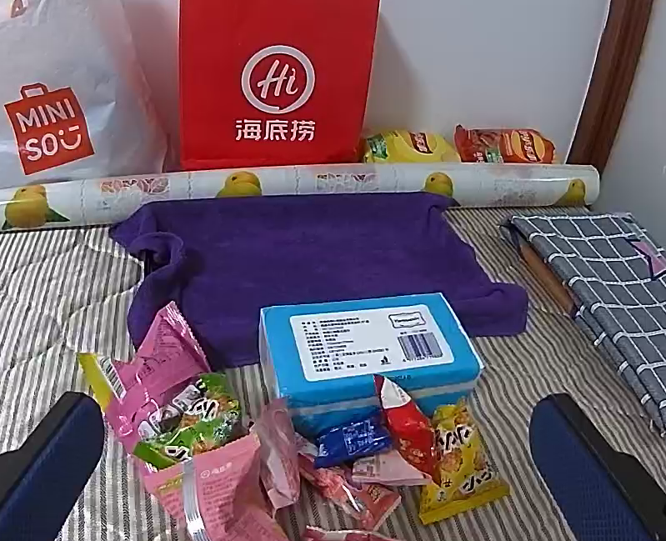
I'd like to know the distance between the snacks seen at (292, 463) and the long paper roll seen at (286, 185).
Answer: 35.8cm
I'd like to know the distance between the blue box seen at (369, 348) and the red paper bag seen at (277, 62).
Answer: 35.0cm
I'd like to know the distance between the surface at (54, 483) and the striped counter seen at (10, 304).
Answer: 44.3cm
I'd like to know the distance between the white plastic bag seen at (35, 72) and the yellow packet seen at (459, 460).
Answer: 53.1cm
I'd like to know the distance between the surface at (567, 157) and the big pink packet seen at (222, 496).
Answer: 87.8cm
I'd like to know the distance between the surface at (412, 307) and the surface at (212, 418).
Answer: 19.1cm
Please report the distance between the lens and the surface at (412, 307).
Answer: 41.5cm
